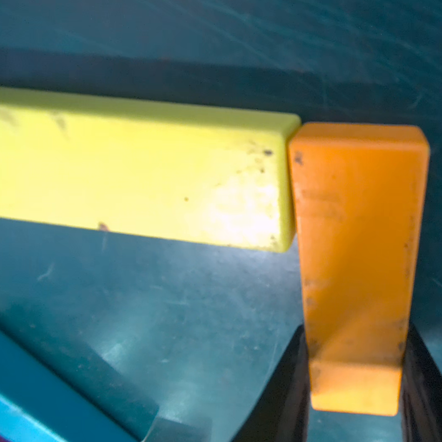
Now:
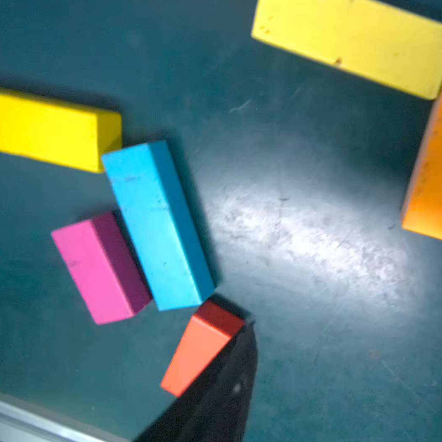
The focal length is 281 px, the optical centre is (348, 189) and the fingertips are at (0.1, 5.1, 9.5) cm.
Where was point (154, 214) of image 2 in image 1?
[10, 419]
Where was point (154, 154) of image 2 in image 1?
out of view
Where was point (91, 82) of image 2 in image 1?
out of view
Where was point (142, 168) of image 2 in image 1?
out of view
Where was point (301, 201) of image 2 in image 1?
[176, 376]
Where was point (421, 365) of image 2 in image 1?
out of view
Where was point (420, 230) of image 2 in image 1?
[341, 407]
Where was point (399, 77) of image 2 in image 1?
[210, 233]
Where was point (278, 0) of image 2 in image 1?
out of view
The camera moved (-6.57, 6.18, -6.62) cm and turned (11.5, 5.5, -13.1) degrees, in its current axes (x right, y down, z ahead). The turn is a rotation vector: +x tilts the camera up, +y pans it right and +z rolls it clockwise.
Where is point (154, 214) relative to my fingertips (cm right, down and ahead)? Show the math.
Same point in image 1: (10, 419)
Lens distortion: small
Without the rotation = (10, 419) rotated by (-11.5, -5.5, 13.1) degrees = (-222, 457)
Shift in x = -222 - 154 = -376 px
Pixels from centre = -222 - 348 = -570 px
Depth = (focal length * move right - pixels from centre * move ahead) / shift = (281 * (-6.57) - (-570) * (-6.62)) / (-376) = (-1846.17 - 3773.4) / (-376) = -5619.57 / (-376) = 14.9 cm
Right of the camera = (x - centre x) * depth / focal length = (154 - 348) * 14.9 / 281 = -10.3 cm
Down from the camera = (y - centre y) * depth / focal length = (214 - 189) * 14.9 / 281 = 1.3 cm
From the fingertips = (right, down, depth) - fingertips = (-10.3, 1.3, 14.9) - (0.1, 5.1, 9.5) = (-10.4, -3.8, 5.4) cm
Between the fingers? no
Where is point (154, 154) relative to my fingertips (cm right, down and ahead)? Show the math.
Same point in image 1: out of view, so can't triangulate
Estimated depth ≈ 14.8 cm
Right of the camera = (x - centre x) * depth / focal length = (154 - 348) * 14.8 / 281 = -10.2 cm
Down from the camera = (y - centre y) * depth / focal length = (154 - 189) * 14.8 / 281 = -1.8 cm
From the fingertips = (right, down, depth) - fingertips = (-10.2, -1.8, 14.8) - (0.1, 5.1, 9.5) = (-10.3, -6.9, 5.3) cm
Between the fingers? no
